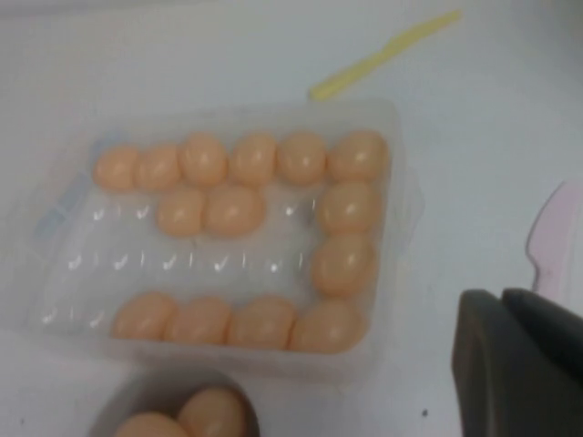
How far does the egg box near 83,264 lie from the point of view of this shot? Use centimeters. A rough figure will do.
The egg box near 83,264 sits 52 cm from the camera.
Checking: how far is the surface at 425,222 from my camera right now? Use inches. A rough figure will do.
The estimated depth of the surface at 425,222 from the camera is 17 in.
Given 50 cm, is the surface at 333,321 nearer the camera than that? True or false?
True.
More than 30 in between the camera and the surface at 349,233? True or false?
False.
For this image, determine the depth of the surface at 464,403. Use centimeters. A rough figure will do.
In camera coordinates, the surface at 464,403 has a depth of 11 cm.
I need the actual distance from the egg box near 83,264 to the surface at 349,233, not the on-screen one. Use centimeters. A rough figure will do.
The straight-line distance between the egg box near 83,264 and the surface at 349,233 is 27 cm.
